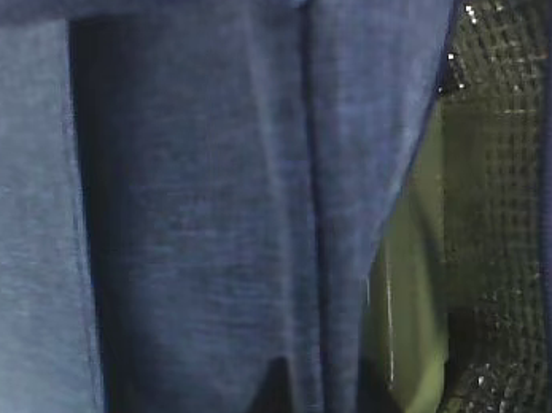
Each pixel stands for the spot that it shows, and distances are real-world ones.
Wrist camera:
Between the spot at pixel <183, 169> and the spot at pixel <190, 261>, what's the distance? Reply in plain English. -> The distance from the spot at pixel <183, 169> to the spot at pixel <190, 261> is 0.015 meters.
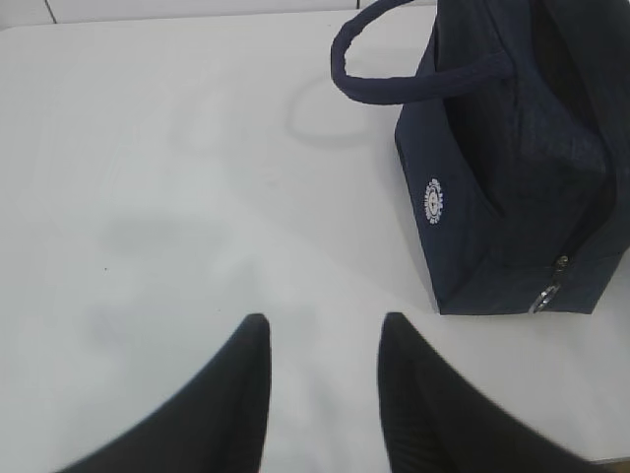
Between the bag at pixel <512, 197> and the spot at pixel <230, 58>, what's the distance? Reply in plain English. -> The distance from the bag at pixel <512, 197> to the spot at pixel <230, 58> is 0.393 meters.
